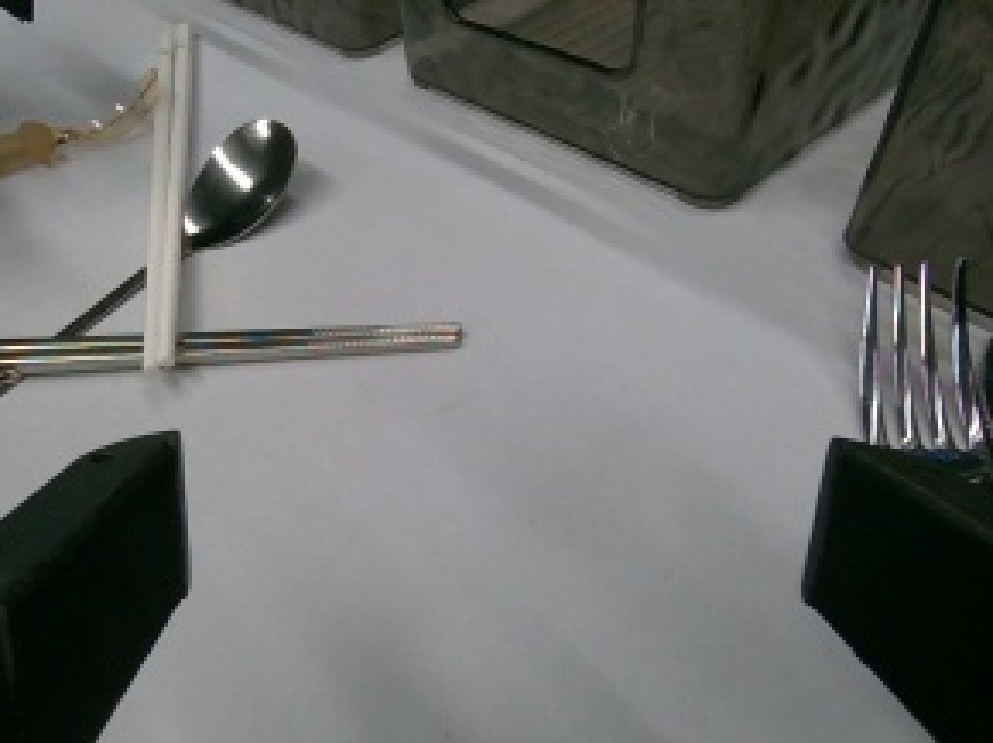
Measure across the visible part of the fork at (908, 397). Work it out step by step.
Physical size ≈ 2.5 cm
Edges: (861, 409), (978, 381)
Size in pixels = sqrt((978 - 861)^2 + (409 - 381)^2) = 120 px
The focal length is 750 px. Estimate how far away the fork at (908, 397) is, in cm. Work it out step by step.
Distance = focal length * physical size / size in pixels = 750 * 2.5 / 120 = 15.6 cm
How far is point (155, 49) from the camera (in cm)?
36.2
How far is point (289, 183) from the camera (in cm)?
26.3
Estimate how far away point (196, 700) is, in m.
0.145
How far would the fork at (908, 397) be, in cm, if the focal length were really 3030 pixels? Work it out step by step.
Distance = focal length * physical size / size in pixels = 3030 * 2.5 / 120 = 63.1 cm
